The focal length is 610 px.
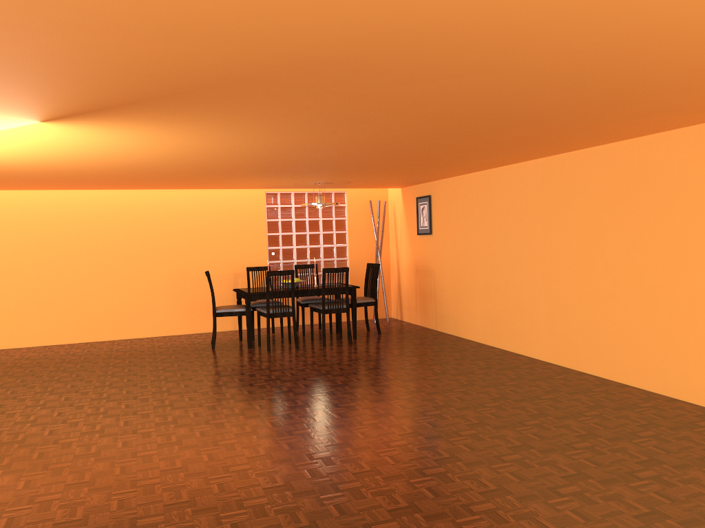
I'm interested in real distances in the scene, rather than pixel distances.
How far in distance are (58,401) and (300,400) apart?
1768mm

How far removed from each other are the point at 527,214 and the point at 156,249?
4.30m

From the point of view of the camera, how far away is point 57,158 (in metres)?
4.20

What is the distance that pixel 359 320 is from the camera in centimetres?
812

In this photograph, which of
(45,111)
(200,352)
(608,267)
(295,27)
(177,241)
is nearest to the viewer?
(295,27)

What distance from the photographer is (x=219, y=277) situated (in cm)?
750

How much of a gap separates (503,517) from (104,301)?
19.2 ft

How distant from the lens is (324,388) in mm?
4481

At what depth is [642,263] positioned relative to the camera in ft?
13.6

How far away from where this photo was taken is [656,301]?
403 cm

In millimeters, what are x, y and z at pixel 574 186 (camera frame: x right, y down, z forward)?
(1719, -600, 4727)

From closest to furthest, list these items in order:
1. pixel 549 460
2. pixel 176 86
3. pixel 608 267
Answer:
pixel 176 86 < pixel 549 460 < pixel 608 267

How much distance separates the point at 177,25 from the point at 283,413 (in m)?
2.70

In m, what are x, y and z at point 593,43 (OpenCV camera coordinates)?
(0.79, -0.73, 2.01)

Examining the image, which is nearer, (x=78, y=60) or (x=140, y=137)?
(x=78, y=60)

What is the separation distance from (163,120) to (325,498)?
6.39 ft

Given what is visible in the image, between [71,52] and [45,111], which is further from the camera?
[45,111]

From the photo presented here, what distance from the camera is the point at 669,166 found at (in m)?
3.88

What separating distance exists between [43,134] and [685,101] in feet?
10.9

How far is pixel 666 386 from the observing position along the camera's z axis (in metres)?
3.99

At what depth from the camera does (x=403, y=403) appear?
4.01m

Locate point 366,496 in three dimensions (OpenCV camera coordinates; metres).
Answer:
(0.06, 0.99, 2.60)

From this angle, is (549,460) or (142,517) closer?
(142,517)
